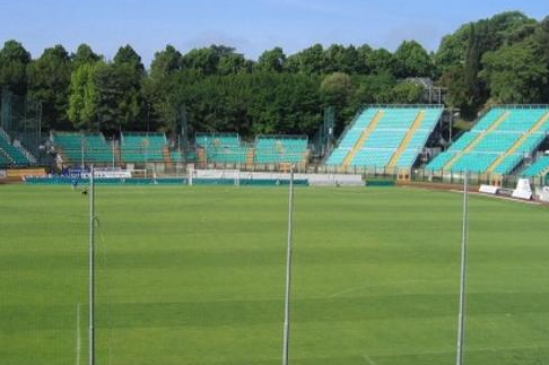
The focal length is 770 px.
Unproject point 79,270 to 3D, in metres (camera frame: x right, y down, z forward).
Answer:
(-6.01, 2.72, 23.50)

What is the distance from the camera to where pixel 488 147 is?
64710mm

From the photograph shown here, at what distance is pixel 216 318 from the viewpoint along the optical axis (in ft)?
61.5

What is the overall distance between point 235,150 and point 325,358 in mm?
60418

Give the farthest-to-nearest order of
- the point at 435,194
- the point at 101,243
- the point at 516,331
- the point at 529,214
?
the point at 435,194
the point at 529,214
the point at 101,243
the point at 516,331

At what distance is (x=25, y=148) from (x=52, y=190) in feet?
60.4

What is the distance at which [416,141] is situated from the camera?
69.6 m

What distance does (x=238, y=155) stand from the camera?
74.1 metres

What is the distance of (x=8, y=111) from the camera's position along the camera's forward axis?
67.4 meters

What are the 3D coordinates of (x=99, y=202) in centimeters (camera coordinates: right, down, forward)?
(-959, 112, 4192)

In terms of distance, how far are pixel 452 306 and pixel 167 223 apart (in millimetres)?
16631

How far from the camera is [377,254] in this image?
27628 mm

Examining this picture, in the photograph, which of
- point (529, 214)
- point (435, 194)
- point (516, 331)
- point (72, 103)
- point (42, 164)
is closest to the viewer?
point (516, 331)

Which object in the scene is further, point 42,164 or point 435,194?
point 42,164

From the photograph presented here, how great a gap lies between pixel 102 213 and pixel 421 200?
19908mm

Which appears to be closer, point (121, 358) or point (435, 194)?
point (121, 358)

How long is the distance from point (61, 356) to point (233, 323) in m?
4.45

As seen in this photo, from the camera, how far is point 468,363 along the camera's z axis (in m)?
15.9

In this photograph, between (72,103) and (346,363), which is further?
(72,103)

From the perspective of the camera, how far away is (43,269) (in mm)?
23550

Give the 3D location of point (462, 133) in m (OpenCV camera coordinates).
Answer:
(16.93, -4.37, 70.38)

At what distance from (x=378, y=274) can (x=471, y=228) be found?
11.9 meters

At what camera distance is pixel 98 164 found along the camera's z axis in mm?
68580
